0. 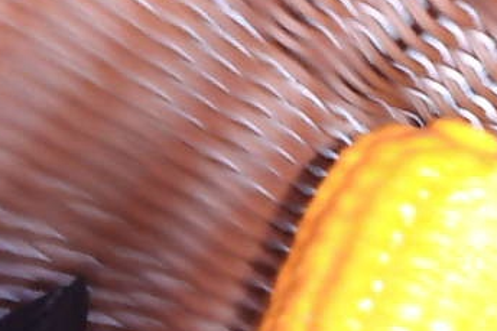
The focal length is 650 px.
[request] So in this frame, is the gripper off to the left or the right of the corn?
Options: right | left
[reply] left
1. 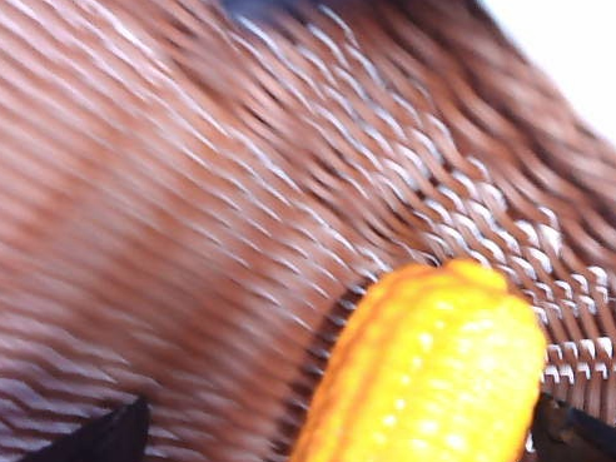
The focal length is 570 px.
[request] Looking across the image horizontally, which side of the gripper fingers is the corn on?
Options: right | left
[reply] right
